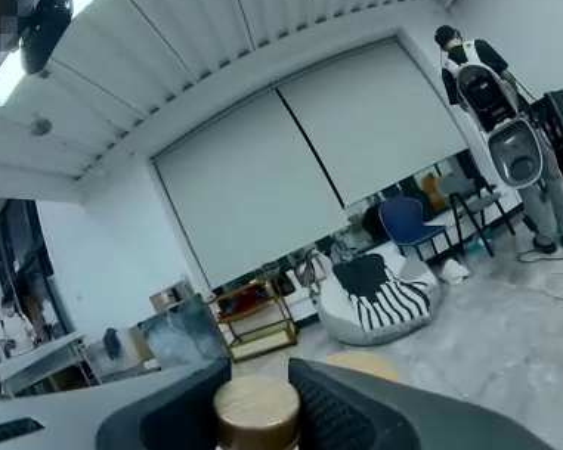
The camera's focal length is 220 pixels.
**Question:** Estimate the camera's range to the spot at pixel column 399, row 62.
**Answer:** Its depth is about 2.34 m.

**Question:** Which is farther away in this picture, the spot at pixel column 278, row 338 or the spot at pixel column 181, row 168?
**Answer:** The spot at pixel column 181, row 168, by depth.

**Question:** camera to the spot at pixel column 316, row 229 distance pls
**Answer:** Close to 2.38 m.

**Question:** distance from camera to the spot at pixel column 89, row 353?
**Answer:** That's 2.02 m.

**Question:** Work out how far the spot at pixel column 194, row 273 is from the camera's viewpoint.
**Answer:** 2.34 m, roughly.

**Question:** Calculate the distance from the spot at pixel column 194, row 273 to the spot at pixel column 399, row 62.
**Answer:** About 3.56 m apart.

